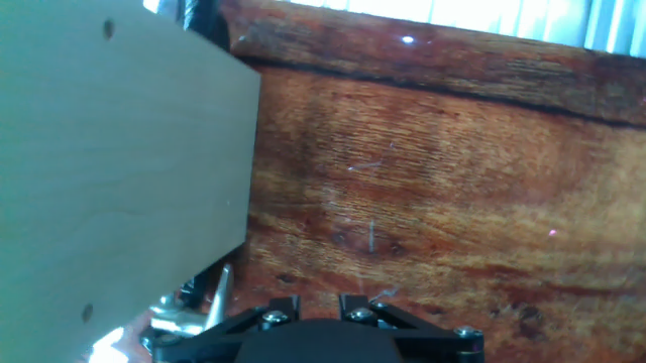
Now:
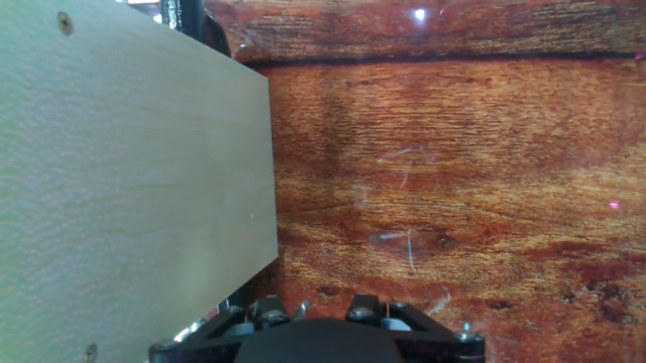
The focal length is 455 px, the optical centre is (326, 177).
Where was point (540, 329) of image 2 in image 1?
hidden
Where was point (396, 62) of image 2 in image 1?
[381, 86]
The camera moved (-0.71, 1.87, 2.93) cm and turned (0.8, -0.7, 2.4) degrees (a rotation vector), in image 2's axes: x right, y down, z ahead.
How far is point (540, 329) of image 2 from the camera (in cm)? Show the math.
In image 1: hidden, so can't triangulate
Depth by eye ≈ 38.2 cm
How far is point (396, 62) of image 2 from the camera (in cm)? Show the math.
In image 1: (381, 86)
Lens distortion: small
Corrected for the turn = (381, 86) rotated by (-0.8, 0.7, -2.4) degrees = (383, 90)
Disparity in y = 90 - 62 = 28 px
Pixels from centre = 90 - 177 = -87 px
Depth = (focal length · move down - pixels from centre · move ahead) / disparity = (455 · 1.87 - (-87) · 2.93) / 28 = (850.85 - (-254.91)) / 28 = 1105.76 / 28 = 39.5 cm
